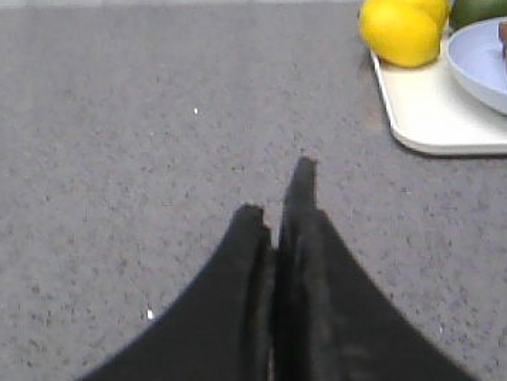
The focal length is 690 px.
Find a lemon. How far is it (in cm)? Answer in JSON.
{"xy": [402, 34], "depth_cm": 62.2}
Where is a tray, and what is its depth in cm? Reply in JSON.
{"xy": [436, 117], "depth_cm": 56.5}
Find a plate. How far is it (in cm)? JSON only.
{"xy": [475, 49], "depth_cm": 62.5}
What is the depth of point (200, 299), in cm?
8.8
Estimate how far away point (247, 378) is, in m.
0.074
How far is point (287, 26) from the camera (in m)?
0.768
